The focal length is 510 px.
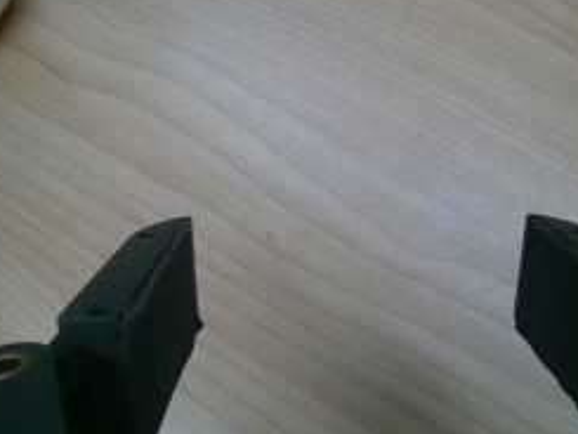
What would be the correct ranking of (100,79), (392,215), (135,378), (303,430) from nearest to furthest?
(135,378), (303,430), (392,215), (100,79)

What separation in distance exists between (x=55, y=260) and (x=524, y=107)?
156mm

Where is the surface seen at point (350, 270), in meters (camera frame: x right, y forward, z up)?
(0.018, 0.148, -0.015)

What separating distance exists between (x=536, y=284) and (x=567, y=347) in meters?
0.013

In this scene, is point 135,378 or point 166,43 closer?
point 135,378

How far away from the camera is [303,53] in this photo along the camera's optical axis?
0.593 feet

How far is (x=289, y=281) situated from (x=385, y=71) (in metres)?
0.080

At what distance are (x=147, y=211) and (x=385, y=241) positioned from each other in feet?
0.245

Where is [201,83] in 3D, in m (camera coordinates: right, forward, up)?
(-0.030, 0.180, 0.047)

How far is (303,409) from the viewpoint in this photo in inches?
5.31

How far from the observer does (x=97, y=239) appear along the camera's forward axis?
0.161 meters

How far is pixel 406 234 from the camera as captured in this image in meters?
0.150

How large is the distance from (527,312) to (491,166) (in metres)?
0.072

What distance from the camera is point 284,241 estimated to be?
0.506 ft

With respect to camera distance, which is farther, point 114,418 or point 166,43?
point 166,43

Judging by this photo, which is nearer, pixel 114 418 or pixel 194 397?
pixel 114 418

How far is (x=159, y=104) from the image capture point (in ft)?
0.587

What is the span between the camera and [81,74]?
188 millimetres

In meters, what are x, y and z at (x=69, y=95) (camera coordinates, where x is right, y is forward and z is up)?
(-0.078, 0.185, 0.043)

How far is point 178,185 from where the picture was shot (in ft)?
0.544

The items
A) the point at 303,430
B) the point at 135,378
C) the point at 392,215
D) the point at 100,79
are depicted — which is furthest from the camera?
the point at 100,79

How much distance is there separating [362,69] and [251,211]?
2.49 inches

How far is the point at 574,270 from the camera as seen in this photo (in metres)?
0.079
